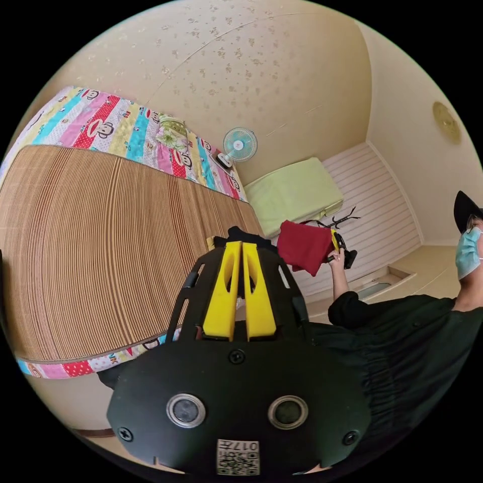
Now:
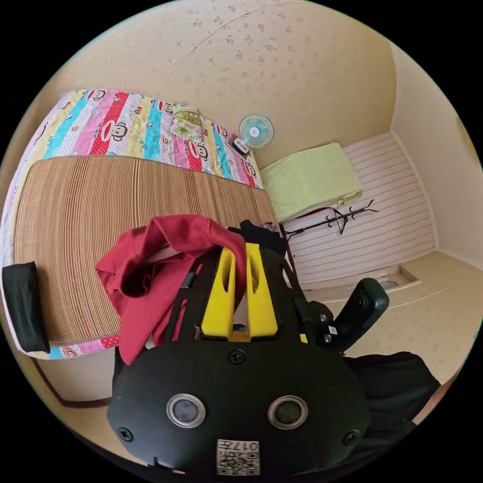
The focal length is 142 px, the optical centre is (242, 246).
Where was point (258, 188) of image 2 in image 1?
[242, 201]
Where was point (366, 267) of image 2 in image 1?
[353, 275]
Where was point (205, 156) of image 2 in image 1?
[189, 165]
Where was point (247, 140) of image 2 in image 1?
[231, 154]
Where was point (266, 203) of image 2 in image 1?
[252, 216]
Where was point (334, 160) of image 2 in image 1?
[314, 173]
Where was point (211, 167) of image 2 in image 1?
[195, 176]
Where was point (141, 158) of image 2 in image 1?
[123, 157]
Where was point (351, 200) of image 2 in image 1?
[333, 211]
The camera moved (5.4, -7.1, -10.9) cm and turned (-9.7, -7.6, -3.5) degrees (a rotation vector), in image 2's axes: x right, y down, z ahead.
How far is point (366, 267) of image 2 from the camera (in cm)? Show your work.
Same point in image 1: (353, 275)
Lens distortion: too large to triangulate
Depth by eye ≈ 195.1 cm
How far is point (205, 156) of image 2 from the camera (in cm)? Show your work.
Same point in image 1: (189, 165)
Lens distortion: too large to triangulate
Depth by eye ≈ 93.2 cm
